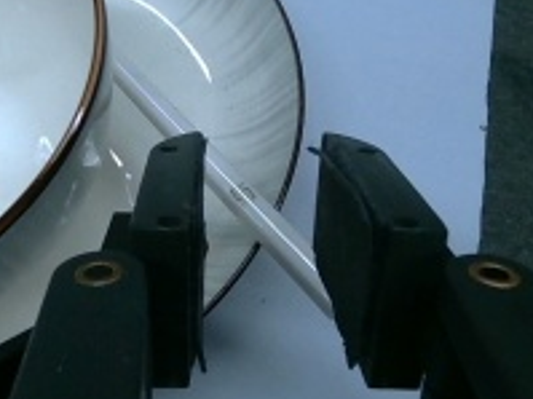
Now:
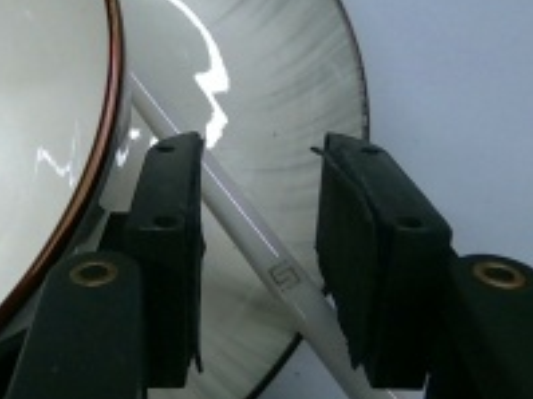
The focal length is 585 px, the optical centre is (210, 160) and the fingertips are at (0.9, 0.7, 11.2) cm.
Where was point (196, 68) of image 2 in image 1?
[166, 57]
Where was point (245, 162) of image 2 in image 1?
[210, 130]
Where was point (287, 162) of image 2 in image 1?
[242, 127]
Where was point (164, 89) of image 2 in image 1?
[140, 77]
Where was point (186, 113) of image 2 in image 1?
[161, 92]
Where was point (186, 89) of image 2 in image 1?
[158, 76]
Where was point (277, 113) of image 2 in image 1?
[232, 91]
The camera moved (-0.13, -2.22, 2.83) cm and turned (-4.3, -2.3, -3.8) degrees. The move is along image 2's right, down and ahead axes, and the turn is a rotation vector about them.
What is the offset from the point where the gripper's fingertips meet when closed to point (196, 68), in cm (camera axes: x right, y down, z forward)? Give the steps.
Same point in image 1: (166, 57)
Lens distortion: small
With the camera's turn undone = (166, 57) rotated by (4.3, 2.3, 3.8) degrees = (198, 9)
Parallax in y = 9 - 68 = -59 px
Pixels from centre = 9 - 160 = -151 px
Depth = (focal length · move down - pixels from centre · move ahead) / parallax = (585 · (-2.22) - (-151) · 2.83) / (-59) = (-1298.7 - (-427.33)) / (-59) = -871.37 / (-59) = 14.8 cm
Right of the camera = (x - centre x) · depth / focal length = (196 - 210) · 14.8 / 585 = -0.4 cm
Down from the camera = (y - centre y) · depth / focal length = (68 - 160) · 14.8 / 585 = -2.3 cm
Offset = (right, down, depth) - fingertips = (-0.4, -2.3, 14.8) - (0.9, 0.7, 11.2) = (-1.3, -3.0, 3.6) cm
If I closed now, would that point be between the fingertips? no
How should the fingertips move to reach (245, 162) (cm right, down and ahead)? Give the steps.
Same point in image 1: (210, 130)
Lens distortion: small
With the camera's turn undone = (210, 130) rotated by (4.3, 2.3, 3.8) degrees = (237, 87)
Parallax in y = 87 - 162 = -75 px
Pixels from centre = 87 - 160 = -73 px
Depth = (focal length · move down - pixels from centre · move ahead) / parallax = (585 · (-2.22) - (-73) · 2.83) / (-75) = (-1298.7 - (-206.59)) / (-75) = -1092.11 / (-75) = 14.6 cm
Right of the camera = (x - centre x) · depth / focal length = (245 - 210) · 14.6 / 585 = 0.9 cm
Down from the camera = (y - centre y) · depth / focal length = (162 - 160) · 14.6 / 585 = 0.0 cm
Offset = (right, down, depth) - fingertips = (0.9, 0.0, 14.6) - (0.9, 0.7, 11.2) = (0.0, -0.7, 3.4) cm
If I closed now, would that point be between the fingertips? no
